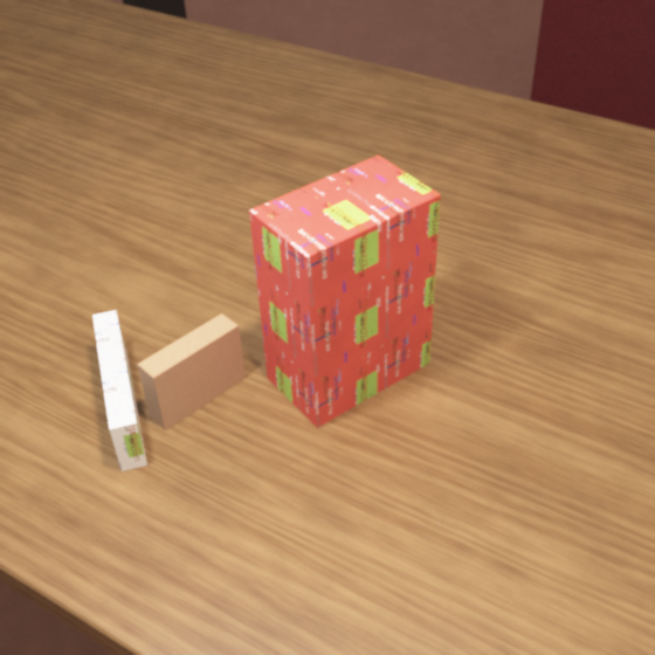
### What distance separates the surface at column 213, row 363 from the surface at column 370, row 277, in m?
Around 0.168 m

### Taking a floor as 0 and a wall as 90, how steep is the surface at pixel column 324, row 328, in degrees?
Around 90 deg

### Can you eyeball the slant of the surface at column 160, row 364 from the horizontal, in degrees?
Around 2 deg

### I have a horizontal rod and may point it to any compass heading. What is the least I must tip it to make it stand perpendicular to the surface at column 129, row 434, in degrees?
Around 0 deg

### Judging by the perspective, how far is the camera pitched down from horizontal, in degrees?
Around 42 deg

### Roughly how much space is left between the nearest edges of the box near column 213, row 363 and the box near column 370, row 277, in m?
Around 0.020 m

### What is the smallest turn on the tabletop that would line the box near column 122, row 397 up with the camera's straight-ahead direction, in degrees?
Around 15 deg

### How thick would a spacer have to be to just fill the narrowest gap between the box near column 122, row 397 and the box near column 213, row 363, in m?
Around 0.010 m

